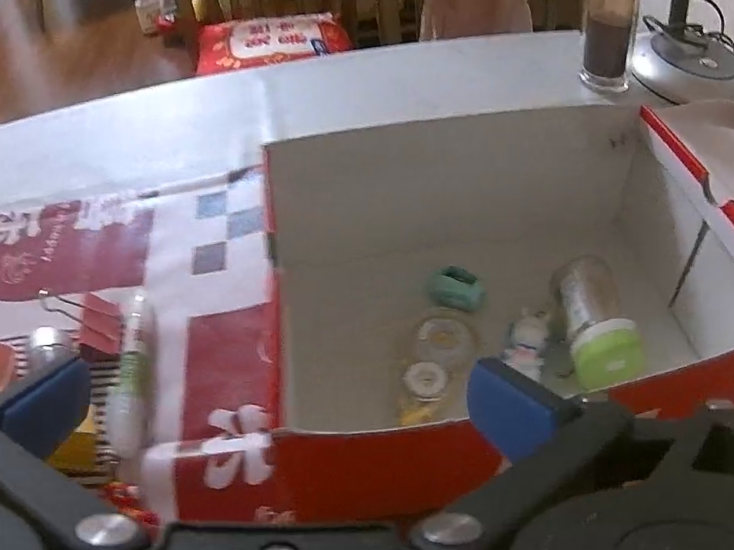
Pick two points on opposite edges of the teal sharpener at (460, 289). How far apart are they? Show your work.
Physical size ≈ 3.8 cm
Edge pixels: (428, 282), (484, 295)
Apparent size = sqrt((484 - 428)^2 + (295 - 282)^2) = 57 px
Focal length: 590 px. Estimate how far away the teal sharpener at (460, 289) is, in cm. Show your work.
Distance = focal length * physical size / apparent size = 590 * 3.8 / 57 = 39.3 cm
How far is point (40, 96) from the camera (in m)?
2.493
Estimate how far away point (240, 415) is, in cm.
35.1
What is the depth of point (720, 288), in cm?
27.8
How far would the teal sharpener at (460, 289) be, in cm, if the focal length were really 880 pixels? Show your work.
Distance = focal length * physical size / apparent size = 880 * 3.8 / 57 = 58.7 cm
